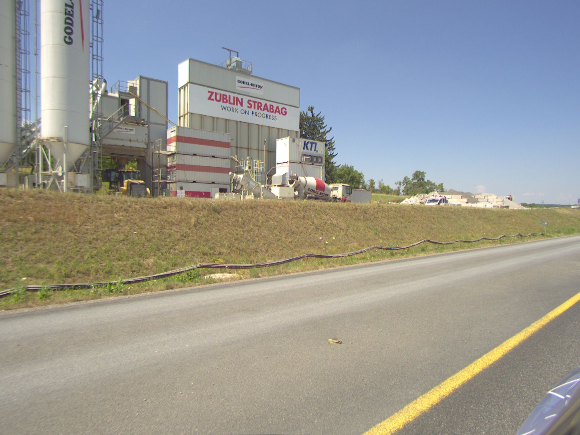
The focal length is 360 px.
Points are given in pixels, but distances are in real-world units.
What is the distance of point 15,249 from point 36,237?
646 mm

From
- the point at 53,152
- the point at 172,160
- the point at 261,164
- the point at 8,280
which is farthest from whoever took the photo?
the point at 261,164

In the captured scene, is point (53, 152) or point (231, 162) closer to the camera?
point (53, 152)

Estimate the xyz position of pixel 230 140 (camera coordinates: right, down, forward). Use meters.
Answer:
(-7.10, -8.67, 41.90)

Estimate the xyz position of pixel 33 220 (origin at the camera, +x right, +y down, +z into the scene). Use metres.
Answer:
(-7.41, 0.09, 10.01)

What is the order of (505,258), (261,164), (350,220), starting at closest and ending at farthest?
(505,258) → (350,220) → (261,164)

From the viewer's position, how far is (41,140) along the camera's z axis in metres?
22.7

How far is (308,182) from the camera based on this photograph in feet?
130

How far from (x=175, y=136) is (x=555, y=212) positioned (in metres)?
53.7

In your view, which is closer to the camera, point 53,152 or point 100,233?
point 100,233

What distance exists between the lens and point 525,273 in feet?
32.2

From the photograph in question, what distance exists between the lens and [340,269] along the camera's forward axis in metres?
10.3

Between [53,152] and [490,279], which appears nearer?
[490,279]

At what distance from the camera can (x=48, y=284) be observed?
23.6ft

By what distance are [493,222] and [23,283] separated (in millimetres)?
34992

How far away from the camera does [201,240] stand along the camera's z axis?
1273cm

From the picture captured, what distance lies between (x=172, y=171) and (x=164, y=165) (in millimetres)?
2771

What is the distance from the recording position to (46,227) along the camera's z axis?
10.0 m

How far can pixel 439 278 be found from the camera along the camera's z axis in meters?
8.85

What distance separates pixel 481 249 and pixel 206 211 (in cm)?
1255

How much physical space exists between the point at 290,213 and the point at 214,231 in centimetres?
485

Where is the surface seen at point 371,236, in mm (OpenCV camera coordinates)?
(4233, 959, 19148)

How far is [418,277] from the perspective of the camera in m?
9.08
